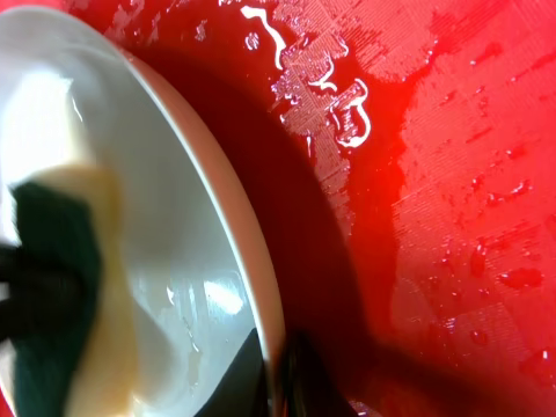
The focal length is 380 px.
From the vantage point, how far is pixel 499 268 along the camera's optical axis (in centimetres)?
6.7

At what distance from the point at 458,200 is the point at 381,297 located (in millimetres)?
26

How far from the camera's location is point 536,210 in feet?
0.20

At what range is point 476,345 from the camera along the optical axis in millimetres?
72

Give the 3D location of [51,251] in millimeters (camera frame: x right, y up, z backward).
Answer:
(-75, -14, -124)

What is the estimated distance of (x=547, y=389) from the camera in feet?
0.22

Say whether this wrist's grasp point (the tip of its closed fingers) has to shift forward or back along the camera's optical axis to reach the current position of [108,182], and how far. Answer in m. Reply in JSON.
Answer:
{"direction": "forward", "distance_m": 0.026}

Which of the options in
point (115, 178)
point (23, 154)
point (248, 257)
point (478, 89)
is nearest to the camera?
point (478, 89)

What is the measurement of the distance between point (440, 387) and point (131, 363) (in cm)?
10.0

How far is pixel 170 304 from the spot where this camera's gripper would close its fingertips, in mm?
38

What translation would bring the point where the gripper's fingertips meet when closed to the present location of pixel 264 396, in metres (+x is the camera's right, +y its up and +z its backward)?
(-0.002, 0.000, 0.027)

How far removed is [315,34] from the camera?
0.08 meters

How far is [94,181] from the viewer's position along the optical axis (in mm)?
123

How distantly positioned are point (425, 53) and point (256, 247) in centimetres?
5.6

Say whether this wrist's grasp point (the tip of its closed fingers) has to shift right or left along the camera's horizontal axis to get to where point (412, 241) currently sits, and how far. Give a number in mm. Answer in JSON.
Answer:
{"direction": "right", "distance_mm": 27}

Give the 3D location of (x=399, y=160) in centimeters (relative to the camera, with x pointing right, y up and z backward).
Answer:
(2.4, 0.9, -7.4)

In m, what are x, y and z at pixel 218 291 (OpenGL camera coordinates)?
(-0.016, -0.022, -0.102)

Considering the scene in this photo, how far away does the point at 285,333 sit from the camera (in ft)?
0.30

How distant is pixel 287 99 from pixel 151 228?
59mm

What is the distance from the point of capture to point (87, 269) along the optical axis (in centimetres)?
12.5

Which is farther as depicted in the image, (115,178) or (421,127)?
(115,178)

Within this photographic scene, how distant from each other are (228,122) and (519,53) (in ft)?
0.21

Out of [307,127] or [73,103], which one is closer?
[307,127]

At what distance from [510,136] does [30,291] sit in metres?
0.14

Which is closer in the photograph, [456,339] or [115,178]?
[456,339]

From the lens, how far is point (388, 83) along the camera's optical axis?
0.236ft

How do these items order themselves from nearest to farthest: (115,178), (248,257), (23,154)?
(248,257) → (115,178) → (23,154)
